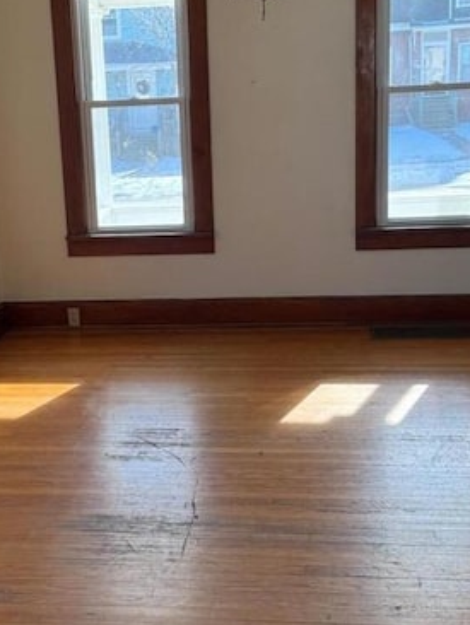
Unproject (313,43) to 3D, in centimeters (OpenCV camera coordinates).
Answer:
(49, -168, 587)

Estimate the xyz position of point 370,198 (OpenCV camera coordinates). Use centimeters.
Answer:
(86, -73, 608)

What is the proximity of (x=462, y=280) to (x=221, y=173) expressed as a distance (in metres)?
1.70

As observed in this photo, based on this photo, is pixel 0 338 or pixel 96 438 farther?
pixel 0 338

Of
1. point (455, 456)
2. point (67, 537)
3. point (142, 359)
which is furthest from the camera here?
point (142, 359)

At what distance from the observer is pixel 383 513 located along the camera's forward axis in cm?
367

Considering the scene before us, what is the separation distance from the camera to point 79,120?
605 centimetres

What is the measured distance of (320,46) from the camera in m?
5.87

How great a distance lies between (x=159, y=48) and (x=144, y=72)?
0.59 feet

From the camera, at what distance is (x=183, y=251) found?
6.22m

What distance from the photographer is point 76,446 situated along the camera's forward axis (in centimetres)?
440

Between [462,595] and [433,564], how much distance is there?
210 millimetres

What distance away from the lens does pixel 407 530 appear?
353 centimetres

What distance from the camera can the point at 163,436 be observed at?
4489mm

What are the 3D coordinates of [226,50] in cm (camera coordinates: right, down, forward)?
(-6, -165, 591)

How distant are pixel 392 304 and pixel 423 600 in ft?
10.9

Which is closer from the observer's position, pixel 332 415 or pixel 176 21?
pixel 332 415

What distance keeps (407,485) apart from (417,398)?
1.04 metres

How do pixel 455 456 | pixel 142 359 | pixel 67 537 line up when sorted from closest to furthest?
pixel 67 537 → pixel 455 456 → pixel 142 359

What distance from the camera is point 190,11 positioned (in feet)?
19.2

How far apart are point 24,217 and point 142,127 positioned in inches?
39.3

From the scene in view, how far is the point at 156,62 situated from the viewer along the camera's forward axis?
599cm

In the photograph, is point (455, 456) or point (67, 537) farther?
point (455, 456)
